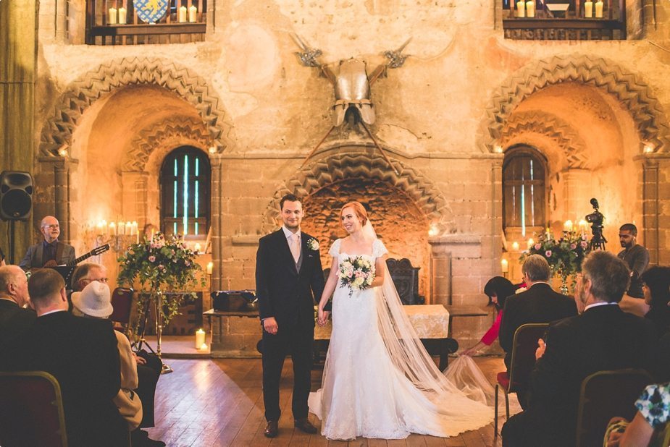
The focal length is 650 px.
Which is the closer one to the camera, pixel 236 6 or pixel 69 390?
pixel 69 390

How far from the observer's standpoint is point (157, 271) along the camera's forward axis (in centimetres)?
805

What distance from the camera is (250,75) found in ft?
29.8

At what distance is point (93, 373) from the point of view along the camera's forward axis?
3098mm

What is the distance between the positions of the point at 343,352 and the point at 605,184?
7.01 meters

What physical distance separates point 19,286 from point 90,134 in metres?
6.57

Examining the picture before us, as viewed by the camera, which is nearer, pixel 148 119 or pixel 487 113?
pixel 487 113

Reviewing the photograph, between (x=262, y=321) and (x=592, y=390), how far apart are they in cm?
271

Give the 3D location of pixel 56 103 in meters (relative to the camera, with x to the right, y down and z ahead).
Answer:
(-3.93, -1.70, 9.20)

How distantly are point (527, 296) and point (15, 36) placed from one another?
815cm

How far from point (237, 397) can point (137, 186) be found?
241 inches

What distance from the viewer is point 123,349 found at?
140 inches

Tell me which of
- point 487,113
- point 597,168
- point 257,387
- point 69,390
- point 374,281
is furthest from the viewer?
point 597,168

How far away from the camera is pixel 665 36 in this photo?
9.01 meters

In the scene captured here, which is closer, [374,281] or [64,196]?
[374,281]

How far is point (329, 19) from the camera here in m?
9.08

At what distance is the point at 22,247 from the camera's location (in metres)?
9.02

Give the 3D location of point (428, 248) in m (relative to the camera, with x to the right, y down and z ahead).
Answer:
(1.34, 0.36, 9.34)

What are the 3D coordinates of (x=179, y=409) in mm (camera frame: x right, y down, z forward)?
(-1399, 1684, 5898)

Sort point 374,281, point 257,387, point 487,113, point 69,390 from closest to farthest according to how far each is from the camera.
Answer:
point 69,390, point 374,281, point 257,387, point 487,113

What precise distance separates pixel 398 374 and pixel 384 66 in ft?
16.5

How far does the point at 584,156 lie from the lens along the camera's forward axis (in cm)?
1080

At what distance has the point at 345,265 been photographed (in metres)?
5.06
